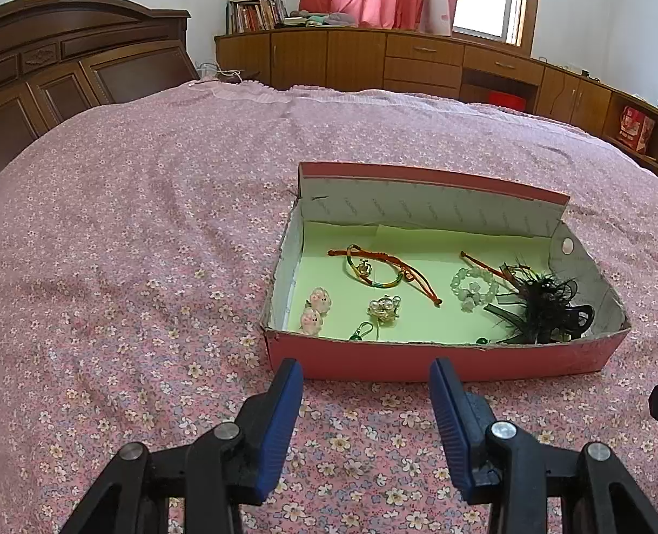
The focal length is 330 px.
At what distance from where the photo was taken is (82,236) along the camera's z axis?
1.108ft

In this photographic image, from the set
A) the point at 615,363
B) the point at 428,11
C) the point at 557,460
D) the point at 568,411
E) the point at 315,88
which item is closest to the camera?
the point at 557,460

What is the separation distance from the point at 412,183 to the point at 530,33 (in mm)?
2631

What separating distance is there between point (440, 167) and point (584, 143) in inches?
31.80

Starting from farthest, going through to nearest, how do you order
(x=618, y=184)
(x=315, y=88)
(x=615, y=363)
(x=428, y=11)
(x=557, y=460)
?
1. (x=428, y=11)
2. (x=315, y=88)
3. (x=618, y=184)
4. (x=615, y=363)
5. (x=557, y=460)

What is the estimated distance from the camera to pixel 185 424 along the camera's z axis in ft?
0.57

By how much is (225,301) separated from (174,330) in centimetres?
4.6

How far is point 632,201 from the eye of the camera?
0.39 metres

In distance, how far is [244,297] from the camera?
0.25 metres

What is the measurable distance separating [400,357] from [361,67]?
82.53 inches

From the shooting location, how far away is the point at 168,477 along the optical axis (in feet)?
0.21

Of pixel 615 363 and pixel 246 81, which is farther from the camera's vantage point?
pixel 246 81

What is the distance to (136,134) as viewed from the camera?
0.54 m

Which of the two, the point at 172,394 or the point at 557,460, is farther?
the point at 172,394

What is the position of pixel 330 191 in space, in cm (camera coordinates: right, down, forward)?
(0.1, -7.0, 30.5)

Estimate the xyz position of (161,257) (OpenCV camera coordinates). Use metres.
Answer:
(-0.167, -0.012, 0.303)

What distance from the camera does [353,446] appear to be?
0.17 m

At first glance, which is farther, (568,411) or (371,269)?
(371,269)

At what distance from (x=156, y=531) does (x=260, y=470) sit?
0.03 meters

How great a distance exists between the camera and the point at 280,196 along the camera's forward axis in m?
0.39

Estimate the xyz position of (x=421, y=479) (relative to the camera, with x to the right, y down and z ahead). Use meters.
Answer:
(0.049, 0.117, 0.152)

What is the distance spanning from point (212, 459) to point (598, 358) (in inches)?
10.30

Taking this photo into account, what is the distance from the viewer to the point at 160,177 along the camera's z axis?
0.45 m
